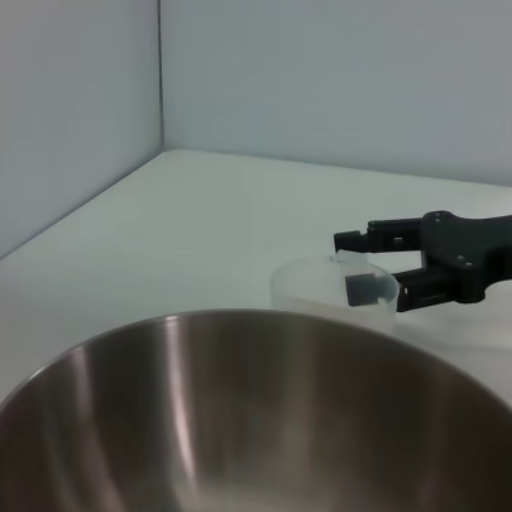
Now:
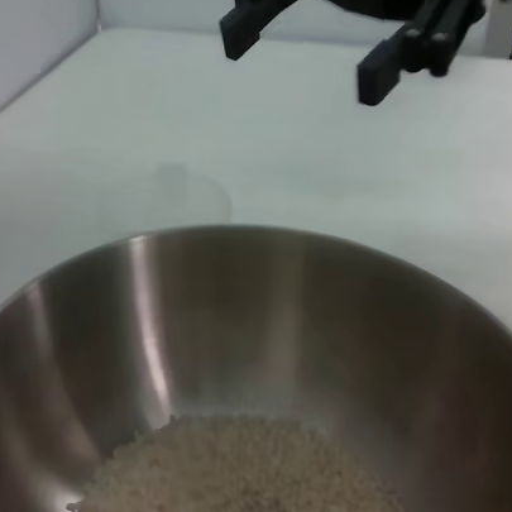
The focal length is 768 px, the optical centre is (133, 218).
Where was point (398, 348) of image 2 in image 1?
[416, 437]
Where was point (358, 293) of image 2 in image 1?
[379, 383]
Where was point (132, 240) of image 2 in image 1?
[167, 319]
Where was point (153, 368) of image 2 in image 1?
[184, 444]
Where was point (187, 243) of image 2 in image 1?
[221, 326]
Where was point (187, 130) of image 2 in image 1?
[237, 241]
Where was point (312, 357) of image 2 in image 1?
[336, 444]
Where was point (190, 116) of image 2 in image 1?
[240, 229]
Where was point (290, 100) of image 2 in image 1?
[337, 220]
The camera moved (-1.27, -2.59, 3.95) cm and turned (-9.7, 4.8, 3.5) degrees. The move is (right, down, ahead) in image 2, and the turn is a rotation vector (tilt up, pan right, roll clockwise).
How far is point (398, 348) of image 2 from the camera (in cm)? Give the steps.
Same point in image 1: (416, 437)
Lens distortion: small
Corrected for the turn = (416, 437) rotated by (9.7, -4.8, -3.5) degrees = (346, 283)
Disparity in y = 283 - 348 = -65 px
Pixels from centre = 283 - 218 = 65 px
Depth = (focal length * move down - pixels from centre * move ahead) / disparity = (768 * (-2.59) - 65 * 3.95) / (-65) = (-1989.12 - 256.75) / (-65) = -2245.87 / (-65) = 34.6 cm
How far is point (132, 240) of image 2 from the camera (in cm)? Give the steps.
Same point in image 1: (167, 319)
Lens distortion: small
Corrected for the turn = (167, 319) rotated by (9.7, -4.8, -3.5) degrees = (105, 188)
Disparity in y = 188 - 240 = -52 px
Pixels from centre = 188 - 218 = -30 px
Depth = (focal length * move down - pixels from centre * move ahead) / disparity = (768 * (-2.59) - (-30) * 3.95) / (-52) = (-1989.12 - (-118.5)) / (-52) = -1870.62 / (-52) = 36.0 cm
